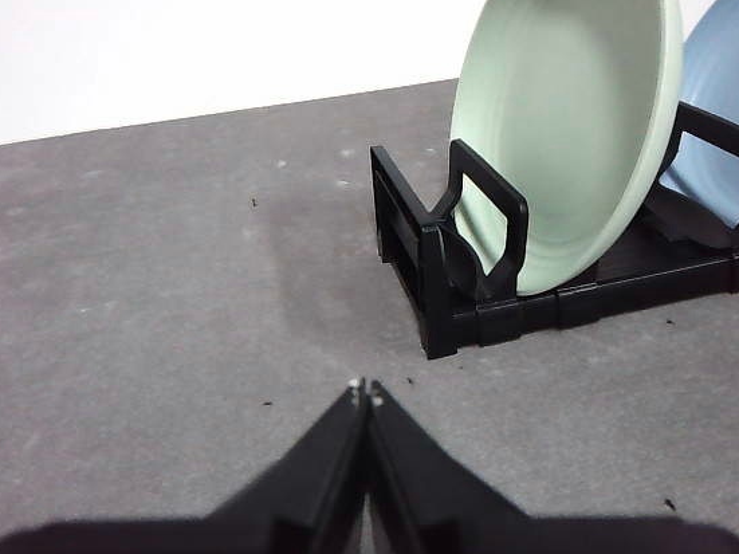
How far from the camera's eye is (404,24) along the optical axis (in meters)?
0.731

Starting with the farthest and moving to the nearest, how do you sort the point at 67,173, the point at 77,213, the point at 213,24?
the point at 213,24
the point at 67,173
the point at 77,213

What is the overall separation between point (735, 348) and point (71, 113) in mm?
698

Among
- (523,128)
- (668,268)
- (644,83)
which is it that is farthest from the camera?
(523,128)

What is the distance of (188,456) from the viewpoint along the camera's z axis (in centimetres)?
27.9

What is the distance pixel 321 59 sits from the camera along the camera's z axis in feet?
2.399

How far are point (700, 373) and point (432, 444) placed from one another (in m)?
0.246

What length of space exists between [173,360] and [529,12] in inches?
11.45

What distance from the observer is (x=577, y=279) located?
1.074 ft

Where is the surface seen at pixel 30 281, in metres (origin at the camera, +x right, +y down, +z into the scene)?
(-0.238, 0.003, 0.429)

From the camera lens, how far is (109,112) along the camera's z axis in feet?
2.341

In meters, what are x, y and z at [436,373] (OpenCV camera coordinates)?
(0.034, 0.050, 0.313)

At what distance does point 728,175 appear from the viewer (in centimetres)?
40.3

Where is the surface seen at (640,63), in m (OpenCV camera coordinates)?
(0.121, -0.095, 0.274)

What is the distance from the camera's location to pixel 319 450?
9.7 centimetres

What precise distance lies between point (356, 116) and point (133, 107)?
0.868 feet

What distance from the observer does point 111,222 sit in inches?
19.72

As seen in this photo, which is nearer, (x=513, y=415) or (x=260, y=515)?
(x=260, y=515)

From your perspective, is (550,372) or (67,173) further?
(67,173)

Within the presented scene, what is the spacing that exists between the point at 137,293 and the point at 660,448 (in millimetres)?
317

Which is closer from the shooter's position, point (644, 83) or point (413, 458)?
point (413, 458)

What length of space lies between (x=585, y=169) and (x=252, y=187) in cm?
31.0

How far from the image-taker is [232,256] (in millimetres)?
435
